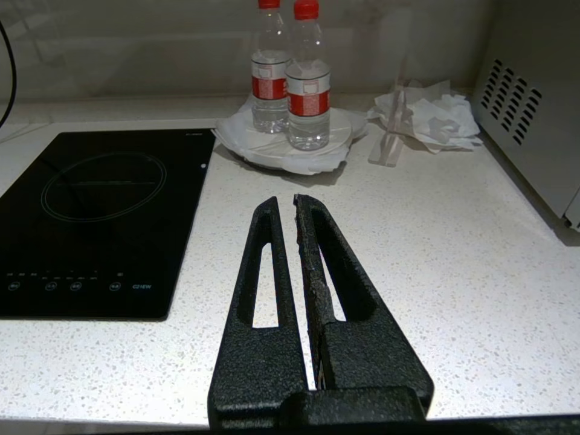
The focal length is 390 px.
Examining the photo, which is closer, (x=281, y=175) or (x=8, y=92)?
(x=281, y=175)

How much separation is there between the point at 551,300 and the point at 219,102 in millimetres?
615

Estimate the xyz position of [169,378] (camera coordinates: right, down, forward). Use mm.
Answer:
(-114, 151, 356)

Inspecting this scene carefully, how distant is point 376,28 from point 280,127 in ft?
0.81

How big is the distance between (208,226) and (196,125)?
295mm

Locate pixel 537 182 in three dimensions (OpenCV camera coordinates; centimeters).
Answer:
(33.2, -4.7, 54.7)

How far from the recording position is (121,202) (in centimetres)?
55.0

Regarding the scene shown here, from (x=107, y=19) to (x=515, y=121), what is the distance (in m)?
0.69

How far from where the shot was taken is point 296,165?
1.870ft

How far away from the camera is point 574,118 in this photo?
481 mm

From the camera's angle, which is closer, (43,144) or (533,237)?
(533,237)

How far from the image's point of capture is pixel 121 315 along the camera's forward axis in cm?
40.1

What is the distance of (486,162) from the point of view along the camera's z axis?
2.098 feet

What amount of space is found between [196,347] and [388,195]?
0.34 m

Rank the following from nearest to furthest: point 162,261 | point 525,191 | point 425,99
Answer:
point 162,261 < point 525,191 < point 425,99

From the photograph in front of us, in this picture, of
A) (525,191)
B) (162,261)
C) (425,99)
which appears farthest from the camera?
(425,99)

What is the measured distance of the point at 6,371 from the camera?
35.5 centimetres

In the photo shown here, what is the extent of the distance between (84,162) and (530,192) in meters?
0.70

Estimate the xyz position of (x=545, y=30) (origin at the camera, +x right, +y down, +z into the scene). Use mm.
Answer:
(329, -242, 526)

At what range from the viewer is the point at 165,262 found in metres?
0.46

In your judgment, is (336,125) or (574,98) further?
(336,125)

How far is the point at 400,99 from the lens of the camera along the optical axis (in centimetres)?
68.6

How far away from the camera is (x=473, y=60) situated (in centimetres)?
72.6
